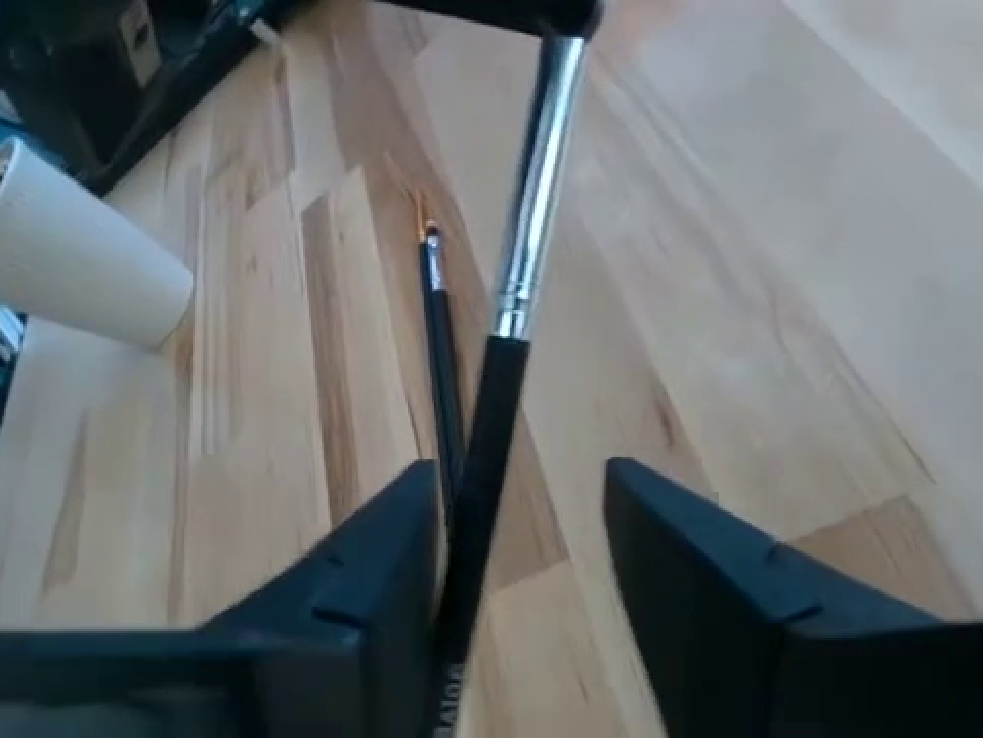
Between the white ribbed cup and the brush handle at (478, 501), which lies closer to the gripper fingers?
My pick is the brush handle.
